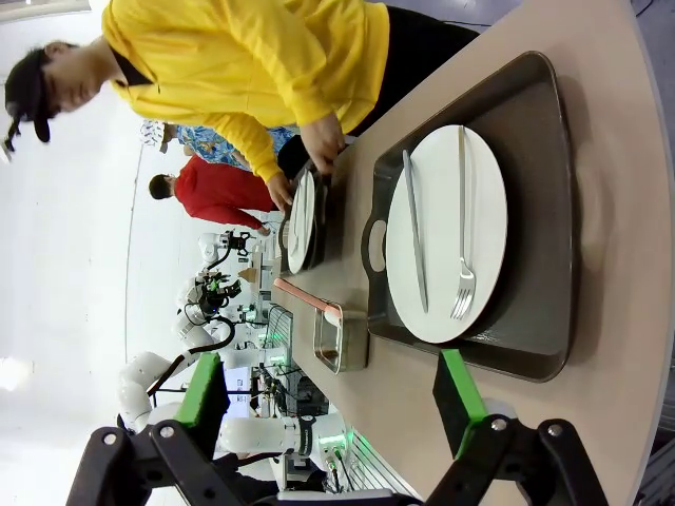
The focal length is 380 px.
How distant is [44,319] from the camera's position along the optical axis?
12.335 feet

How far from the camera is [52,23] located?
10.588 ft

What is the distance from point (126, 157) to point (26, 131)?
1.627 m

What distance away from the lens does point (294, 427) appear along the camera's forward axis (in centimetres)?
106.5

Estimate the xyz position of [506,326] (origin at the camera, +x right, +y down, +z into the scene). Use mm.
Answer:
(163, 67, 343)

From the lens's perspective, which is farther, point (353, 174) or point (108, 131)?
point (108, 131)

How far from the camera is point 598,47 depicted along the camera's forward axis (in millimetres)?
237

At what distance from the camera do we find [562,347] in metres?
0.267

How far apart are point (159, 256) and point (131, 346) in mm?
1206

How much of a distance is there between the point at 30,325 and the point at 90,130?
103.58 inches

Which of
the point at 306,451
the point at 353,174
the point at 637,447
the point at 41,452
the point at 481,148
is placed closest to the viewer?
the point at 637,447

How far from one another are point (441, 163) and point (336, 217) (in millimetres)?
469

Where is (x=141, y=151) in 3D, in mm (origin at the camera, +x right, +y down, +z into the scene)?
(-2492, -1343, 4219)

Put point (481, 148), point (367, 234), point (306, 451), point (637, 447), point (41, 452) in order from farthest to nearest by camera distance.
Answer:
point (41, 452)
point (306, 451)
point (367, 234)
point (481, 148)
point (637, 447)

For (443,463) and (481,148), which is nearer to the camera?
(481,148)

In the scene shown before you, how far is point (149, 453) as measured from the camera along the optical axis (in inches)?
3.24

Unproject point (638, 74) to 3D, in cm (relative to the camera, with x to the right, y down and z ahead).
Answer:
(23.1, -14.2, 20.3)

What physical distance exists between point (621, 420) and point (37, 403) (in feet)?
18.787

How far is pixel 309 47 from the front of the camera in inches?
24.78

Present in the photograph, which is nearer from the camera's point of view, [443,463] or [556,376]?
[556,376]

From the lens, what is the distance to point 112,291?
4132 millimetres

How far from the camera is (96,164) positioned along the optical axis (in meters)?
4.013

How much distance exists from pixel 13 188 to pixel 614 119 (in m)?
5.646
